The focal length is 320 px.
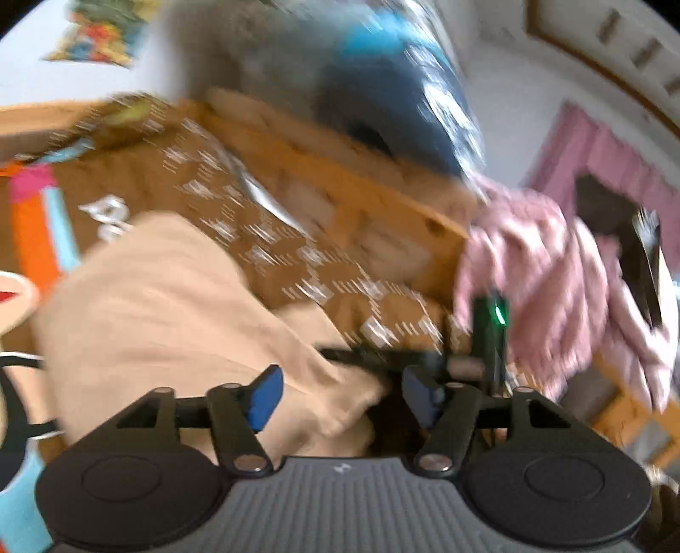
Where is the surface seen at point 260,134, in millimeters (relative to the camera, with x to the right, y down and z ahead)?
(-172, -335, 586)

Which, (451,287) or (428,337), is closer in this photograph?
(428,337)

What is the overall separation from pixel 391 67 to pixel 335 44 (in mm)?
108

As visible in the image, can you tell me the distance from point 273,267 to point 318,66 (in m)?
0.352

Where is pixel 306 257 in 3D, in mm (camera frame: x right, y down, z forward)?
(-52, -51, 448)

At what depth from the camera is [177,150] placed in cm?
47.9

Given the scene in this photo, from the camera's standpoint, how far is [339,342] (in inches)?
13.61

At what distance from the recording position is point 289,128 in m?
0.567

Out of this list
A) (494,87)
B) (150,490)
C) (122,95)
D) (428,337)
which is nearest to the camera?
(150,490)

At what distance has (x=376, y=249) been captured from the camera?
0.569 m

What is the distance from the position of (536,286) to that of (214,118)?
2.478ft

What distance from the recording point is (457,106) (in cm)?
42.6

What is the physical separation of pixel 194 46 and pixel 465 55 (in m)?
2.246

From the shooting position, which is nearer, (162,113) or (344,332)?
(344,332)

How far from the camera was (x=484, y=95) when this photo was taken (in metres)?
1.939

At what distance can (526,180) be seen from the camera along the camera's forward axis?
2.026 metres

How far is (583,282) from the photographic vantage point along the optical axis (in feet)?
1.182

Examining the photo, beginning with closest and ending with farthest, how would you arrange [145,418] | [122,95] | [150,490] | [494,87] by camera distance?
[150,490]
[145,418]
[122,95]
[494,87]

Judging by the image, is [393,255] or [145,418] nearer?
[145,418]

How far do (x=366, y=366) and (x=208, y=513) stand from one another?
0.227m

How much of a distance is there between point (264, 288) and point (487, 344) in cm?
28.0

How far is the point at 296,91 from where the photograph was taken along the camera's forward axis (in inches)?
18.71

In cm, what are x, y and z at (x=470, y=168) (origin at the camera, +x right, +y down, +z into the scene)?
(20.3, -19.9, 44.2)
